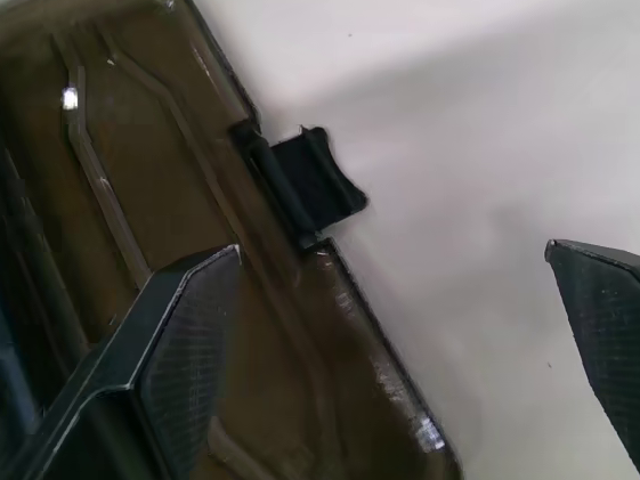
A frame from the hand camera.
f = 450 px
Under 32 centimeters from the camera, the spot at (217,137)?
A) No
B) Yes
B
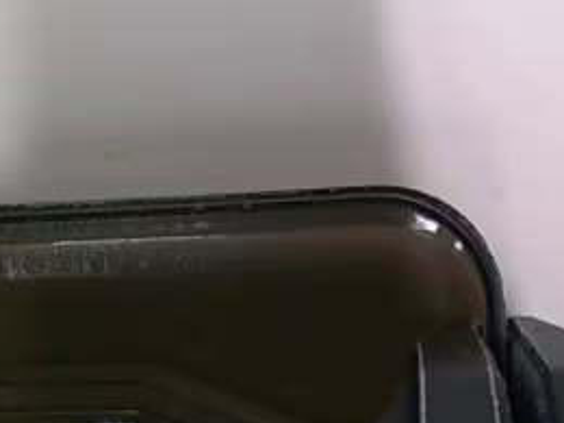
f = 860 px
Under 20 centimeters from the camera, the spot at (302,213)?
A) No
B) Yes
B
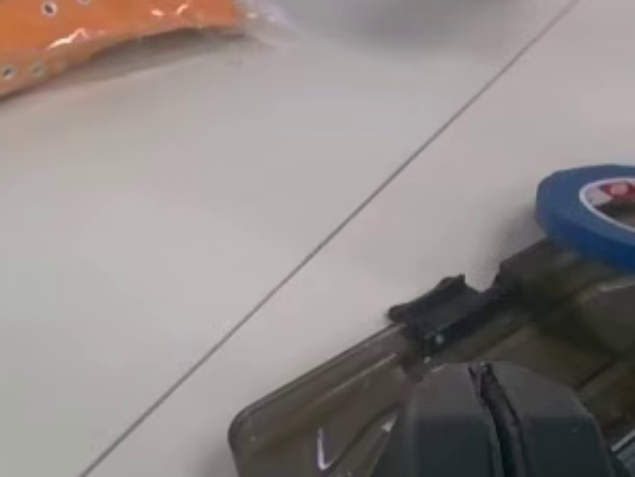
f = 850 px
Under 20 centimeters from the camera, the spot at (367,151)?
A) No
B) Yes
A
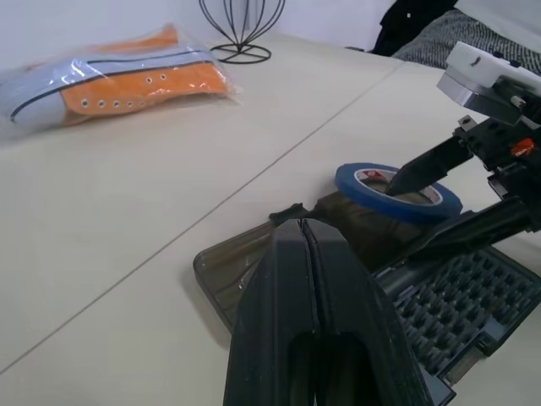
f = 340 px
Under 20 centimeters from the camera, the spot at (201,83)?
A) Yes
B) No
B
